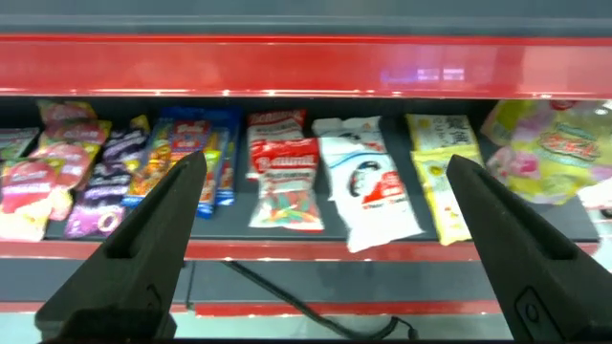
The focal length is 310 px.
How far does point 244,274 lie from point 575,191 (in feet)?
2.528

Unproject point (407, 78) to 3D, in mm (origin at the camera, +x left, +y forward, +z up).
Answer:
(-69, 211, 68)

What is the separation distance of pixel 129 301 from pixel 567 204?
2.454 feet

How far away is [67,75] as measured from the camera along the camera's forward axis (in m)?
0.213

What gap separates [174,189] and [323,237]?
18.14 inches

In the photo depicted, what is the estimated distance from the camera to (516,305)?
3.39 inches

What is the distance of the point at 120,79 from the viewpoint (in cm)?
21.3

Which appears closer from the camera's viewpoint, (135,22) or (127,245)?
(127,245)

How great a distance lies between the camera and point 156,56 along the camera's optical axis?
0.675 feet

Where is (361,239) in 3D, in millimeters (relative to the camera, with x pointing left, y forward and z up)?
(-93, 519, -99)

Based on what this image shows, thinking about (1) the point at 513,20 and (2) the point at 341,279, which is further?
(2) the point at 341,279

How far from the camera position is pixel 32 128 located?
2.204 feet

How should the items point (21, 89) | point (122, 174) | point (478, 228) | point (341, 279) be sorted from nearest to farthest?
point (478, 228) < point (21, 89) < point (122, 174) < point (341, 279)

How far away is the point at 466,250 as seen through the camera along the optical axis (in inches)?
21.51

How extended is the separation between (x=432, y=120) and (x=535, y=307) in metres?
0.637

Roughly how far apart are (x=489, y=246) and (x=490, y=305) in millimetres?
937

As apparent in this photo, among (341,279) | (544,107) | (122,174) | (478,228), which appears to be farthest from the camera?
(341,279)

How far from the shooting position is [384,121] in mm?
679

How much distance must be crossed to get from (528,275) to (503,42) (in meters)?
0.177

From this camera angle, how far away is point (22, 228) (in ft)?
1.865

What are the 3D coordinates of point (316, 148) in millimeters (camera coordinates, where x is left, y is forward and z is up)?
(-20, 597, 58)

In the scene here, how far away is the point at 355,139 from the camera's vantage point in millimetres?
620

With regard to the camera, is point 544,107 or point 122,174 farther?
point 122,174
